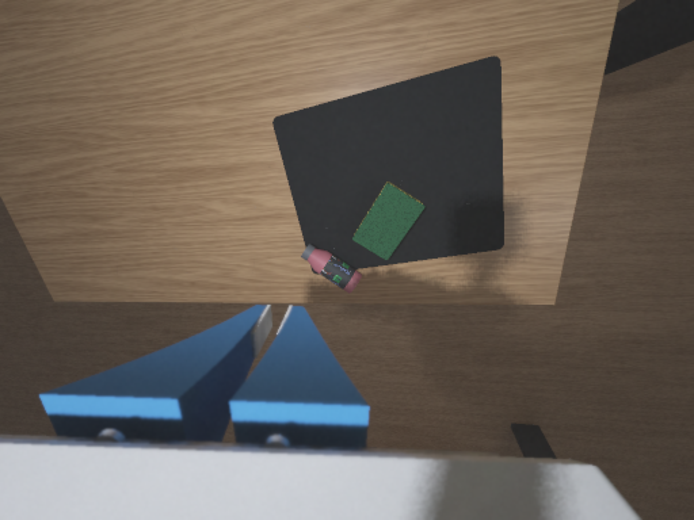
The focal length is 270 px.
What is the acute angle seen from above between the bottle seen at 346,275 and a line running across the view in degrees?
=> 33 degrees
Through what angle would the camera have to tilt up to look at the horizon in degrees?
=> 68 degrees
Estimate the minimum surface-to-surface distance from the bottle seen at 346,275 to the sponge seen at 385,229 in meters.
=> 0.051 meters
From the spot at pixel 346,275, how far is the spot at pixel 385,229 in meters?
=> 0.108 meters
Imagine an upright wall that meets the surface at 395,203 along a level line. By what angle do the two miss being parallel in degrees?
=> 90 degrees
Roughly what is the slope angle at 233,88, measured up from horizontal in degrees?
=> 0 degrees
